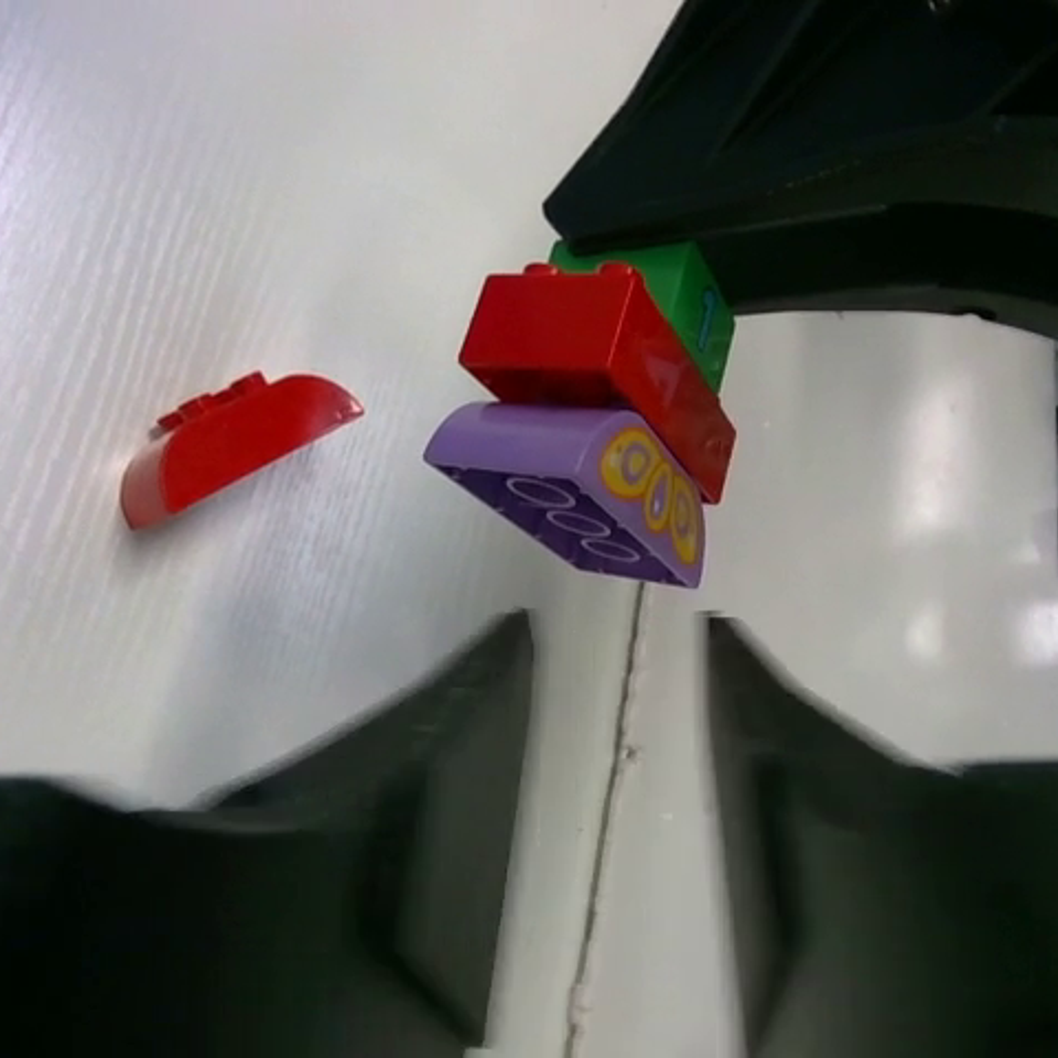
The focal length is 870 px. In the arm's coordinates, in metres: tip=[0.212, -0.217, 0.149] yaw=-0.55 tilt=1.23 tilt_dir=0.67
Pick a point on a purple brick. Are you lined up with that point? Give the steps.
Purple brick: at (585, 479)
Where the gripper would land if it went straight down: (273, 671)
Error right in the picture ~ -0.012 m, after correcting for the viewing angle (in raw pixels, the point is right of the landing spot)
Error up in the picture ~ 0.025 m
Picture right, in the arm's axes = (cos(yaw), sin(yaw)) = (cos(-0.55), sin(-0.55)) = (0.853, -0.523)
Picture up, in the arm's axes = (-sin(yaw), cos(yaw)) = (0.523, 0.853)
Move = error right * picture right + error up * picture up = -0.012 * (0.853, -0.523) + 0.025 * (0.523, 0.853) = (0.003, 0.028) m
Goal = tip + move = (0.212, -0.217) + (0.003, 0.028) = (0.215, -0.189) m
Distance to move = sqrt(0.003**2 + 0.028**2) = 0.028 m
Lined up (within 0.02 m)? 0.028 >= 0.02, so no
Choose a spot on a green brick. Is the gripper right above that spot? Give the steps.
Green brick: at (677, 276)
Where the gripper would land if it went straight down: (273, 671)
Error right in the picture ~ 0.010 m
Error up in the picture ~ 0.070 m
Picture right, in the arm's axes = (cos(yaw), sin(yaw)) = (cos(-0.55), sin(-0.55)) = (0.853, -0.523)
Picture up, in the arm's axes = (-sin(yaw), cos(yaw)) = (0.523, 0.853)
Move = error right * picture right + error up * picture up = 0.010 * (0.853, -0.523) + 0.070 * (0.523, 0.853) = (0.045, 0.054) m
Goal = tip + move = (0.212, -0.217) + (0.045, 0.054) = (0.257, -0.163) m
Distance to move = sqrt(0.045**2 + 0.054**2) = 0.070 m
Lined up (within 0.02 m)? 0.070 >= 0.02, so no
